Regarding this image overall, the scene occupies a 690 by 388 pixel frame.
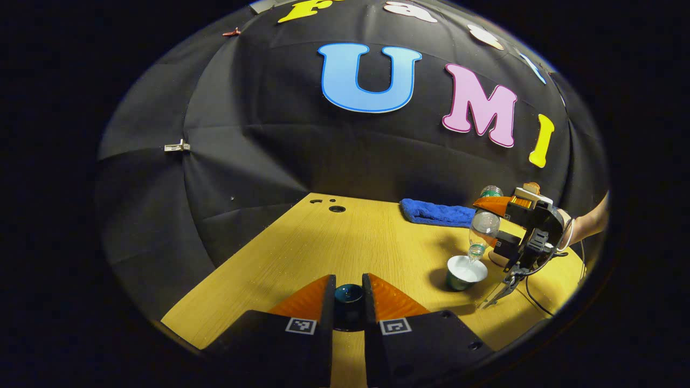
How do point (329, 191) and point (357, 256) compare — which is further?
point (329, 191)

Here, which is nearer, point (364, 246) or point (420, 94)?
point (364, 246)

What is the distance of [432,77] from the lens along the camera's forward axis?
0.393 meters

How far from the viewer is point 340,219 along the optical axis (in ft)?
1.727

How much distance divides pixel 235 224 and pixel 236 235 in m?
0.051

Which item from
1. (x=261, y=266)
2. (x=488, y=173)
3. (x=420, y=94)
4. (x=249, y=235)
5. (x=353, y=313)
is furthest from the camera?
(x=249, y=235)

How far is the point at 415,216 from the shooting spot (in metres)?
0.546

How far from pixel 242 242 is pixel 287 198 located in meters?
0.302

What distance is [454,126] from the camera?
0.473 meters

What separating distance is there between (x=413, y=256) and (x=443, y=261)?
73 millimetres

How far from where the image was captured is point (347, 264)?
308 mm

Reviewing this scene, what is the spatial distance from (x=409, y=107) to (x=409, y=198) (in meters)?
0.387

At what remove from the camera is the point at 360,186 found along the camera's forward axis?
0.671 meters

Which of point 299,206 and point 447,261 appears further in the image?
point 299,206

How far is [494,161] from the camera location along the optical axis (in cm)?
50.3

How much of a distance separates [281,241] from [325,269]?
134 mm

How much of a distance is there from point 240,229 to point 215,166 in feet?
0.993

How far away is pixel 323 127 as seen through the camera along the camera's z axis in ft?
1.777

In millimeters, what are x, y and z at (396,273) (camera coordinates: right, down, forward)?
(88, 159, 288)

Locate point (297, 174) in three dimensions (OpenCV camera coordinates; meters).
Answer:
(-0.202, -0.105, 0.665)

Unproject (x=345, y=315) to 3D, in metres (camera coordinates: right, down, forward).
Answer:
(-0.002, 0.086, 0.088)

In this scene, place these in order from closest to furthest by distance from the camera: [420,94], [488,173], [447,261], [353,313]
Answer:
[353,313]
[447,261]
[420,94]
[488,173]

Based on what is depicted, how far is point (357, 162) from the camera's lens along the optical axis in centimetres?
61.2
